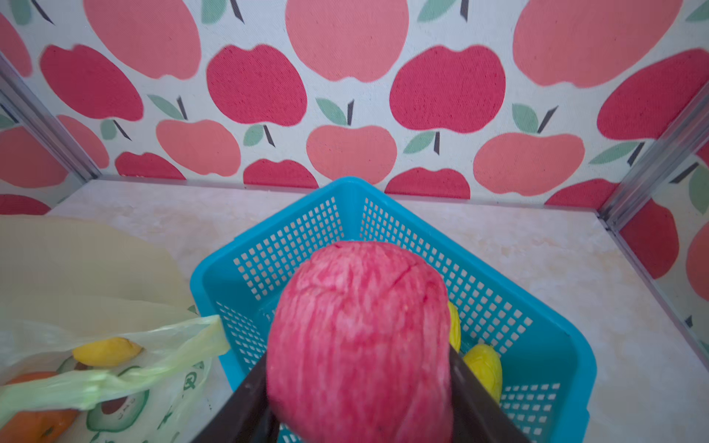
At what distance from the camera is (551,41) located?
0.355 m

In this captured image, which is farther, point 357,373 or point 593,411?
point 593,411

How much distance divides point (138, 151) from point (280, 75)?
16.31 inches

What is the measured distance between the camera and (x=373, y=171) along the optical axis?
0.533 m

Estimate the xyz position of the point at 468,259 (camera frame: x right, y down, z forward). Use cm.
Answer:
(12.7, 5.3, 28.7)

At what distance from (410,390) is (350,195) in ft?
1.136

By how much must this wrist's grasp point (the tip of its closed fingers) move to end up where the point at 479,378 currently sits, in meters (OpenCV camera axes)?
(0.127, 0.112, 0.164)

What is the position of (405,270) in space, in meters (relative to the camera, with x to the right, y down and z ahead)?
(0.015, 0.018, 0.079)

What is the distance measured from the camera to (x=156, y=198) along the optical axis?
0.541 m

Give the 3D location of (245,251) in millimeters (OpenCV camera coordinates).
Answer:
(-145, 48, 320)

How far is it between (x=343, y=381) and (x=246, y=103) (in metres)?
0.517

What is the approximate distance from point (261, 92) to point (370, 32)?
0.218 metres

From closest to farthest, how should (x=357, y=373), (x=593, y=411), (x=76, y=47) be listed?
1. (x=357, y=373)
2. (x=593, y=411)
3. (x=76, y=47)

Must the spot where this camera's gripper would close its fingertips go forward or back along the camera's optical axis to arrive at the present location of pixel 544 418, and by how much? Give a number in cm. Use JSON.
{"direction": "forward", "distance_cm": 11.1}

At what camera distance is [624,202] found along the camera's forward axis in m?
0.467

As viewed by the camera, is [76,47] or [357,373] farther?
[76,47]

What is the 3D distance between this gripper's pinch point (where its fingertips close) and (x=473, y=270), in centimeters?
23.2

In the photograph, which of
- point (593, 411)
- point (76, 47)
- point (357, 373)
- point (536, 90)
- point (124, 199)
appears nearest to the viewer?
point (357, 373)

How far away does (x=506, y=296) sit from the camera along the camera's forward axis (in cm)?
26.5

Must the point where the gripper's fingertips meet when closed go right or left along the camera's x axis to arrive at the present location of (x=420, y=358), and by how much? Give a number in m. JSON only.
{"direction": "right", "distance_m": 0.018}

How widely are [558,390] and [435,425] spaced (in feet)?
0.758

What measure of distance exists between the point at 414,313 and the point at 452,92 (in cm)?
43.0

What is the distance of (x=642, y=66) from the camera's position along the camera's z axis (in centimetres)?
35.6

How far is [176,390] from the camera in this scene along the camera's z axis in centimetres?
29.6

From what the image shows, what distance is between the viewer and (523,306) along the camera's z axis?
0.837 feet

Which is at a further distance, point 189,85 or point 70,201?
point 70,201

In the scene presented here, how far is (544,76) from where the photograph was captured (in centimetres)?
38.3
